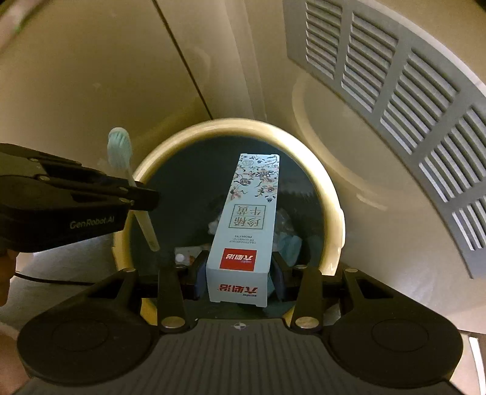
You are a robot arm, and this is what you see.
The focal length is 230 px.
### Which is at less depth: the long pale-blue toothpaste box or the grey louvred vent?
the grey louvred vent

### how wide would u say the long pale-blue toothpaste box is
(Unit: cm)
about 3.4 centimeters

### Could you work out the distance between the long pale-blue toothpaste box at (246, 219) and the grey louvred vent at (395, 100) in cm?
about 11.3 centimeters

